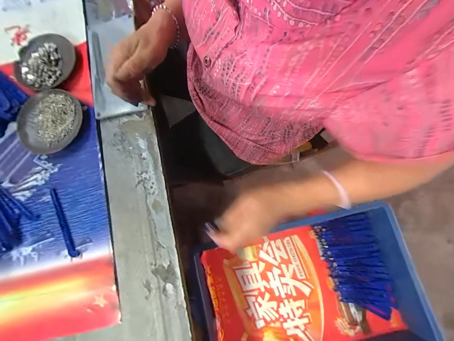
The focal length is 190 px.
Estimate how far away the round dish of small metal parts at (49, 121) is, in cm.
34.7
